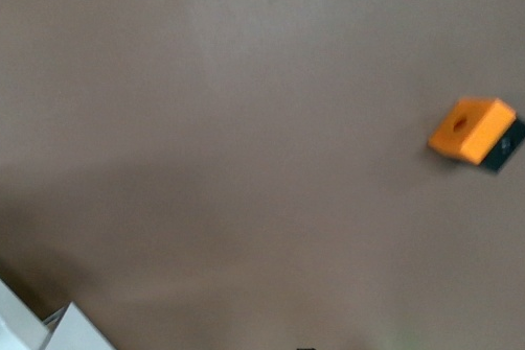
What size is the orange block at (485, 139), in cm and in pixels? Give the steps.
Actual size ≈ 10.0 cm
Edges: (449, 110), (509, 159)
Apparent size = sqrt((509 - 449)^2 + (159 - 110)^2) = 77 px
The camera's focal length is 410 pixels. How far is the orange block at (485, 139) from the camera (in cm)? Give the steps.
Distance from the camera = focal length * actual size / apparent size = 410 * 10.0 / 77 = 53.2 cm
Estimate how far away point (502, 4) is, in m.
0.523
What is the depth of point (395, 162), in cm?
58.3
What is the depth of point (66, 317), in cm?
58.6
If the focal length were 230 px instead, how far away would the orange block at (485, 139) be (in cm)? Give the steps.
Distance from the camera = focal length * actual size / apparent size = 230 * 10.0 / 77 = 29.9 cm
